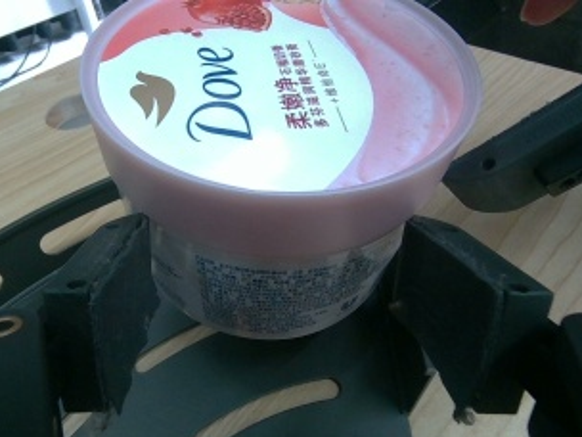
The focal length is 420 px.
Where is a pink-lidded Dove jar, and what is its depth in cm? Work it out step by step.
Position in the image: (284, 110)
Edges: (110, 169), (445, 169)
Size in pixels = 445 - 110 = 335 px
Actual size ≈ 6.6 cm
Depth = focal length × actual size / size in pixels = 420 × 6.6 / 335 = 8.3 cm
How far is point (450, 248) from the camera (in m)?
0.075
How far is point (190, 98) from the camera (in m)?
0.084
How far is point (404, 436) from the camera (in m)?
0.142
